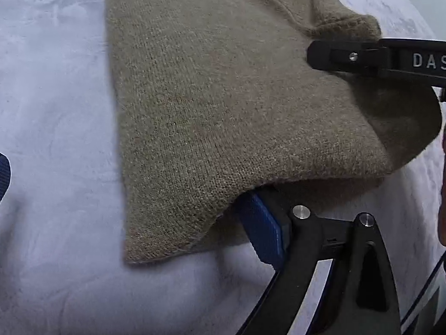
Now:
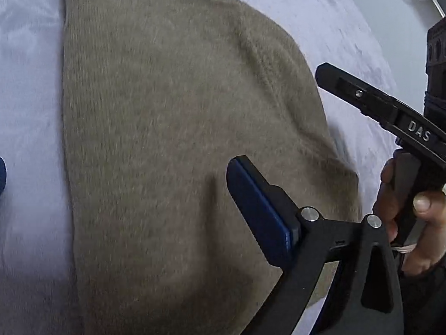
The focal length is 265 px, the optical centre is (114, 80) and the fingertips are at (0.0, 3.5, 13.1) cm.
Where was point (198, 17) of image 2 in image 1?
out of view
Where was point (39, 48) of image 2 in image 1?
[87, 14]
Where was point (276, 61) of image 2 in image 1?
out of view
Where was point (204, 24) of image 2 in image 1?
out of view
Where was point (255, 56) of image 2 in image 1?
out of view
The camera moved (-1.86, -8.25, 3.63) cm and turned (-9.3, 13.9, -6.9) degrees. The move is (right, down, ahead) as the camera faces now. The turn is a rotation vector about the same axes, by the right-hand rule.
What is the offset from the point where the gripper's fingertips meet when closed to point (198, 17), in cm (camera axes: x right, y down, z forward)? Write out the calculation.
Match in image 1: out of view, so can't triangulate
Estimated depth: about 19.9 cm
Right of the camera: about 6.7 cm
Down from the camera: about -4.9 cm
From the fingertips = (right, down, depth) - fingertips = (6.7, -4.9, 19.9) - (0.0, 3.5, 13.1) = (6.7, -8.4, 6.8) cm
If I closed now, would that point be between the fingertips? no
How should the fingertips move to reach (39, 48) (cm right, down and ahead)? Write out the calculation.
Match in image 1: (87, 14)
Lens distortion: small
Without the rotation = (87, 14) rotated by (9.3, -13.9, 6.9) degrees = (27, -47)
Disparity in y = -47 - 48 = -95 px
Pixels from centre = -47 - 80 = -127 px
Depth = (focal length * move down - pixels from centre * move ahead) / disparity = (265 * (-8.25) - (-127) * 3.63) / (-95) = (-2186.25 - (-461.01)) / (-95) = -1725.24 / (-95) = 18.2 cm
Right of the camera: about -5.3 cm
Down from the camera: about -2.3 cm
From the fingertips = (right, down, depth) - fingertips = (-5.3, -2.3, 18.2) - (0.0, 3.5, 13.1) = (-5.3, -5.8, 5.1) cm
If I closed now, would that point be between the fingertips? no
